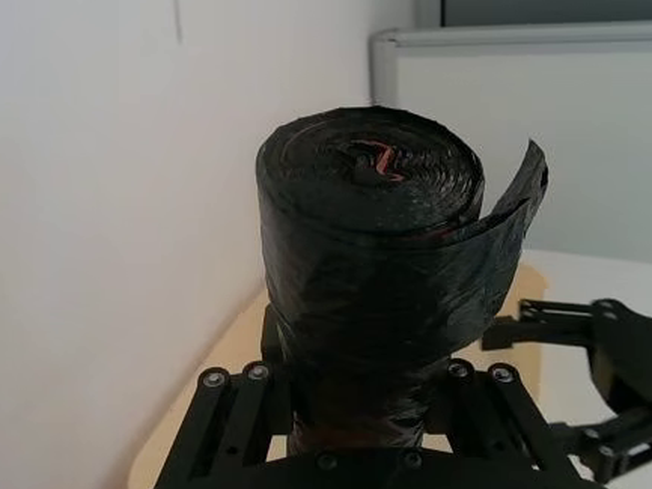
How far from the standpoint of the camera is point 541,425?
0.139 m

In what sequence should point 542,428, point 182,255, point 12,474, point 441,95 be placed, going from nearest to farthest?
1. point 542,428
2. point 12,474
3. point 182,255
4. point 441,95

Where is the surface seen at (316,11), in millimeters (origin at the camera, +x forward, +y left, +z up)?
(615, 9, 239)

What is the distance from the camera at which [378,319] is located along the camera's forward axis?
12.1 cm

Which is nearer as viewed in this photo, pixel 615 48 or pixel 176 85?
pixel 176 85

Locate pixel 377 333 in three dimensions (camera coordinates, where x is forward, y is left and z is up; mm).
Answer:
(124, -11, -19)

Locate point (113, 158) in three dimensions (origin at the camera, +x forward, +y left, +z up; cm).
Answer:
(35.8, 12.7, 5.1)

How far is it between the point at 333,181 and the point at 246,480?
6.1cm

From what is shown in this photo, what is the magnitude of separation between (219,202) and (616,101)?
0.550 meters

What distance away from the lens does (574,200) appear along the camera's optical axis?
81.9 centimetres

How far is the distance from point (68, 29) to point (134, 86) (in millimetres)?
59

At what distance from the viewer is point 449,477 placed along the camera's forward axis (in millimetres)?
111

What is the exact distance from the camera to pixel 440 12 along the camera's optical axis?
1.056m

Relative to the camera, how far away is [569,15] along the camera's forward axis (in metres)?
1.000

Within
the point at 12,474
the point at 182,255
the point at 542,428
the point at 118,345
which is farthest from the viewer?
the point at 182,255

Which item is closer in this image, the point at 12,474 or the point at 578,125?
the point at 12,474

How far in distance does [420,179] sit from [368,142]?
1.7cm

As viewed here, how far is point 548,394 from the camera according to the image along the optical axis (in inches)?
21.53

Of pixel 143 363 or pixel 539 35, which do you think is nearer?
pixel 143 363

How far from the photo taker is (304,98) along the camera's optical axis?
615 mm

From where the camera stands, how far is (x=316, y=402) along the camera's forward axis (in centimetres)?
14.9

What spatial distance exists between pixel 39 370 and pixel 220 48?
0.263m

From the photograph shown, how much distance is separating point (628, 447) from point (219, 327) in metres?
0.352
